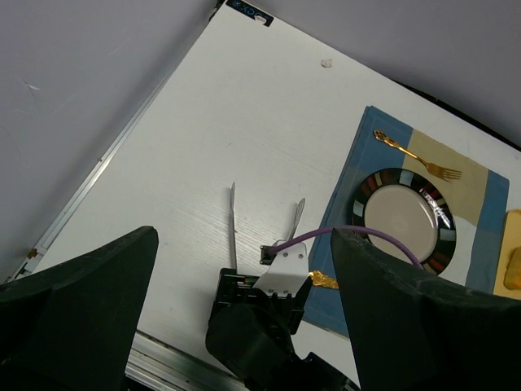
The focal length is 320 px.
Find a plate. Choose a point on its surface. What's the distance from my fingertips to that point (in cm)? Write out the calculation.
Where the fingertips would meet: pixel (242, 234), depth ≈ 14.9 cm
Plate: pixel (396, 203), depth ≈ 63.2 cm
Forward = object depth − fingertip depth = 63.2 − 14.9 = 48.3 cm
Right of the fingertips ≈ 28.8 cm
Down from the fingertips ≈ -0.7 cm
Straight-line distance = √(forward² + right² + down²) = √(48.3² + 28.8² + (-0.7)²) = 56.2 cm
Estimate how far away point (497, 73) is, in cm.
65.4
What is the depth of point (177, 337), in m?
0.494
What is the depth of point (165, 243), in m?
0.533
